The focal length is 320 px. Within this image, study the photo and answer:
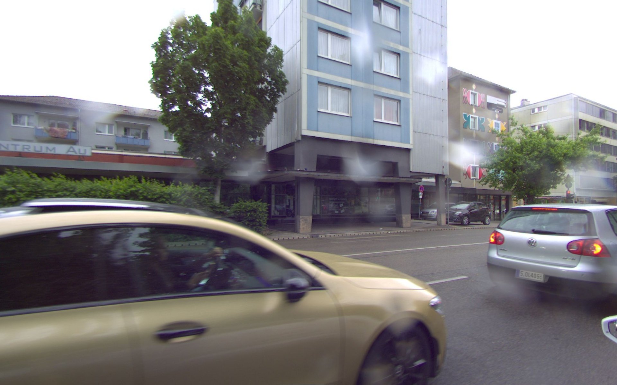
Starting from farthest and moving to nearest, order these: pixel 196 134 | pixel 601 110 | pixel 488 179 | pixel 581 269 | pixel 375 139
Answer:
pixel 601 110
pixel 488 179
pixel 375 139
pixel 196 134
pixel 581 269

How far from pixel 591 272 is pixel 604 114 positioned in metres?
75.3

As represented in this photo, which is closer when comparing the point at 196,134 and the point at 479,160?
the point at 196,134

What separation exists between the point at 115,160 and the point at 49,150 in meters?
3.11

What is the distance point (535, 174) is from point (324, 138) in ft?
74.0

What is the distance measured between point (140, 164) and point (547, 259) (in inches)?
567

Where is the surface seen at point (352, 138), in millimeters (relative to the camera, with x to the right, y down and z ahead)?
(2264, -2939, 17138)

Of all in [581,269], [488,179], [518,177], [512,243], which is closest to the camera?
[581,269]

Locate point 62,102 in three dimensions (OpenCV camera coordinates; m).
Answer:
(-29.40, -10.56, 37.41)

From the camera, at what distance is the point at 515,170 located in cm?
2726

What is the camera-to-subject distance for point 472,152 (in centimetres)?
3674

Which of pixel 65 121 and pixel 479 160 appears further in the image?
pixel 65 121

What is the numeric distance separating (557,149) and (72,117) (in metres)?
50.7

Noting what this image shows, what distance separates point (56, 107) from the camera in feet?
122

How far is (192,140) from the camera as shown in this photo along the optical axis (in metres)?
13.0

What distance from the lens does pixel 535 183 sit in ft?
93.3

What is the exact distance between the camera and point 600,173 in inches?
2214

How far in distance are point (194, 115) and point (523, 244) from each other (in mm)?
11719

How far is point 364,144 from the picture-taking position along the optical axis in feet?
58.3

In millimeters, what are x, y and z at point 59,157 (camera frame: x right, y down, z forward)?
(-11404, -1633, 14354)

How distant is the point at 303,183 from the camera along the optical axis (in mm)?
15826

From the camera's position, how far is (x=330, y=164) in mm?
21835

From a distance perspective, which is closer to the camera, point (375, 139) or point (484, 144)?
point (375, 139)
